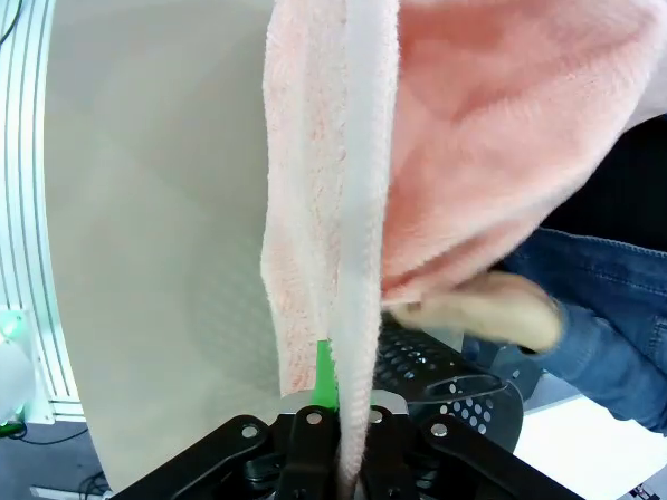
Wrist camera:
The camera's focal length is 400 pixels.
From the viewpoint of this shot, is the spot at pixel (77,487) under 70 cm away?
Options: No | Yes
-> No
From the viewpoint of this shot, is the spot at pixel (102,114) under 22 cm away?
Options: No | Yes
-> No
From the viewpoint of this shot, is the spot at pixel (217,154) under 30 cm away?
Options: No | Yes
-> No
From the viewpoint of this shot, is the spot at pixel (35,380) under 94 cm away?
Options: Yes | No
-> Yes
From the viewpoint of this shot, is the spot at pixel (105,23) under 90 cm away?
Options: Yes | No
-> Yes
